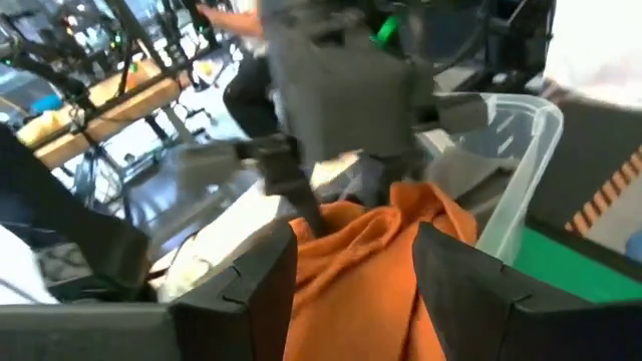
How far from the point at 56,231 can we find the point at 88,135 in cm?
121.6

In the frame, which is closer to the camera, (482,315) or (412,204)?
(482,315)

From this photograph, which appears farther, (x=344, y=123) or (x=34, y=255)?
(x=34, y=255)

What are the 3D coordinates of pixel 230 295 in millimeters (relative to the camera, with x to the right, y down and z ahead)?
(-17, 21, 60)

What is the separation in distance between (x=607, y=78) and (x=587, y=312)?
6.382 ft

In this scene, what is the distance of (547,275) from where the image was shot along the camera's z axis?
279 millimetres

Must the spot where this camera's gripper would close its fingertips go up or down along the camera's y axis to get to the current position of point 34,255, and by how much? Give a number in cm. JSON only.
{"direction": "down", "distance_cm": 4.2}

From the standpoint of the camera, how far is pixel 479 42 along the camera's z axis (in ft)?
1.561

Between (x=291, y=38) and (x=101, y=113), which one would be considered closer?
(x=291, y=38)

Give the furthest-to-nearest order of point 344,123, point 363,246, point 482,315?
point 363,246, point 344,123, point 482,315

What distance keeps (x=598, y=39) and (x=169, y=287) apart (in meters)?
1.834

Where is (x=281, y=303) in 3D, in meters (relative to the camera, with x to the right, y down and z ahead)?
(-0.011, 0.030, 0.081)

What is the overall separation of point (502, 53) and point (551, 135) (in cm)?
31.0

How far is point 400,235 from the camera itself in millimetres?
215

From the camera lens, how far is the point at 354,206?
0.757 feet

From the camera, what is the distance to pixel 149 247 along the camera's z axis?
326 millimetres

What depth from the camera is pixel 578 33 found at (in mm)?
1392

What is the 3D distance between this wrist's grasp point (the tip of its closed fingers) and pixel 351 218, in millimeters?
119

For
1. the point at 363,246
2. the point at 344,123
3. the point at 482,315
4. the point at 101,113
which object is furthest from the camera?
the point at 101,113

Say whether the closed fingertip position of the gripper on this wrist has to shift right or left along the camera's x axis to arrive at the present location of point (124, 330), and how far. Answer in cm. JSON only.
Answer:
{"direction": "left", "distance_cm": 3.2}

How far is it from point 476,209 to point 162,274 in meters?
0.344

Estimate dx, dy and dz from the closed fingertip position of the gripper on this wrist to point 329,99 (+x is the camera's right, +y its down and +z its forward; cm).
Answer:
(-0.8, -5.4, 2.6)

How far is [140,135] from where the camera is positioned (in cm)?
213.4

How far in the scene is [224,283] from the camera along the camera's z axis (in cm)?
6.6

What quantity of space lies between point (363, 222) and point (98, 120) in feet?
4.610

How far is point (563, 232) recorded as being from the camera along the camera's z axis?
300 mm

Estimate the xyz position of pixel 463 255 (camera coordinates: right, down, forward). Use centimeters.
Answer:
(3.4, 1.7, 7.9)
